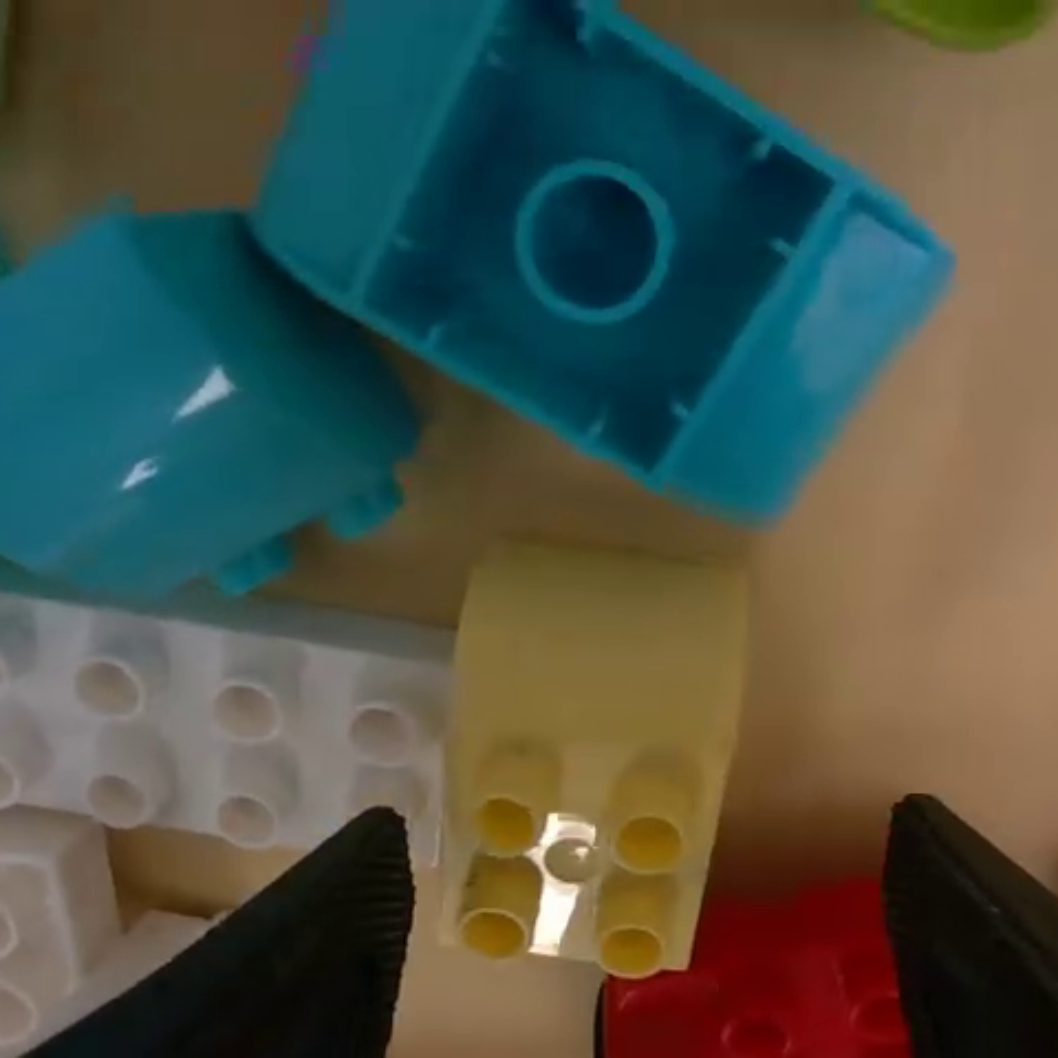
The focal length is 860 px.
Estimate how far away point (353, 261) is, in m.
0.073
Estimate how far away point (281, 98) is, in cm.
8.9
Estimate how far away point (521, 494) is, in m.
0.105
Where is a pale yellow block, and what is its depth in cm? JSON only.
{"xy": [596, 697], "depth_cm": 9.1}
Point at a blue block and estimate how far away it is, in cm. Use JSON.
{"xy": [596, 241], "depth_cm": 7.4}
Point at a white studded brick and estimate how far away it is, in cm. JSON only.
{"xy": [133, 697], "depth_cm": 10.2}
